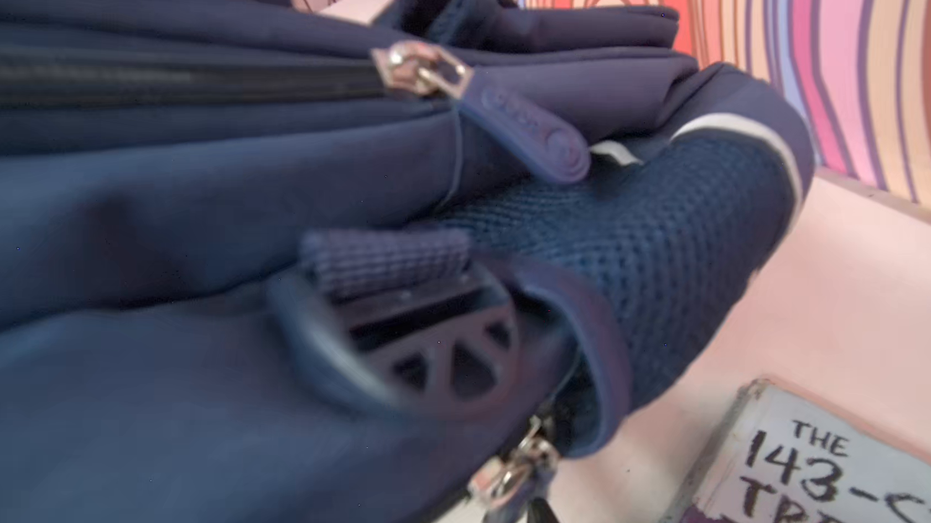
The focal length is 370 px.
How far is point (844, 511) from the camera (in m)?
0.146
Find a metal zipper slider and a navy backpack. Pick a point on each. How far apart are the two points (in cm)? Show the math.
Metal zipper slider: at (419, 68), depth ≈ 7.5 cm
Navy backpack: at (311, 252), depth ≈ 5.8 cm
Gap across the image ≈ 3.9 cm
Depth gap = 7.5 - 5.8 = 1.7 cm
Distance = √(gap across the image² + depth gap²) = √(3.9² + 1.7²) = 4.3 cm
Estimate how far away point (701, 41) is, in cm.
30.3
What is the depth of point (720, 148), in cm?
10.0
